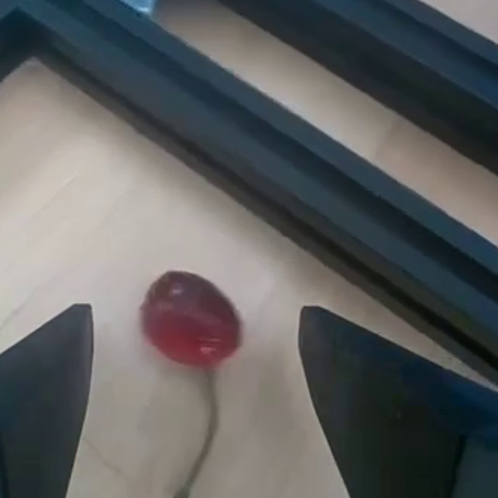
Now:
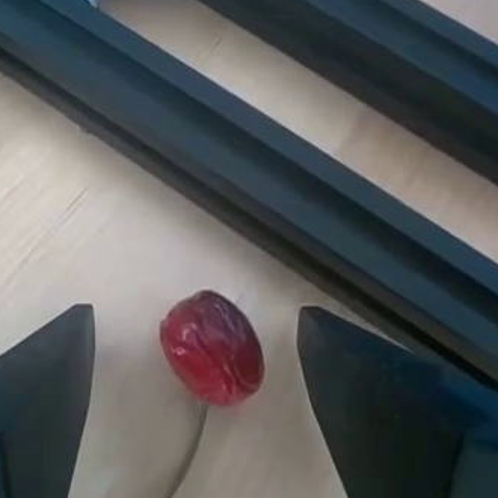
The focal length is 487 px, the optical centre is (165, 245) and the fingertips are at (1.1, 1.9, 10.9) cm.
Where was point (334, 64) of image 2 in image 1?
[370, 76]
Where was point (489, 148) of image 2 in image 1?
out of view
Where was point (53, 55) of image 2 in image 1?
[114, 62]
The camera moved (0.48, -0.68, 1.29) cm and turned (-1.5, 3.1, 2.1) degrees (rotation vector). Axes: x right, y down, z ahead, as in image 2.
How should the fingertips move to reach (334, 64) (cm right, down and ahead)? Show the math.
Same point in image 1: (370, 76)
Lens distortion: small
Corrected for the turn = (370, 76) rotated by (1.5, -3.1, -2.1) degrees = (335, 58)
Parallax in y = 58 - 64 = -6 px, too small to triangulate
Estimated depth: about 15.0 cm
Right of the camera = (x - centre x) * depth / focal length = (334 - 165) * 15.0 / 487 = 5.2 cm
Down from the camera = (y - centre y) * depth / focal length = (64 - 245) * 15.0 / 487 = -5.6 cm
Offset = (right, down, depth) - fingertips = (5.2, -5.6, 15.0) - (1.1, 1.9, 10.9) = (4.1, -7.5, 4.1) cm
Between the fingers? no
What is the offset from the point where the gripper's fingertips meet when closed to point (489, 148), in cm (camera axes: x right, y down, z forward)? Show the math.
Same point in image 1: out of view, so can't triangulate
Estimated depth: about 13.9 cm
Right of the camera: about 9.4 cm
Down from the camera: about -2.8 cm
Offset = (right, down, depth) - fingertips = (9.4, -2.8, 13.9) - (1.1, 1.9, 10.9) = (8.3, -4.7, 3.0) cm
Between the fingers? no
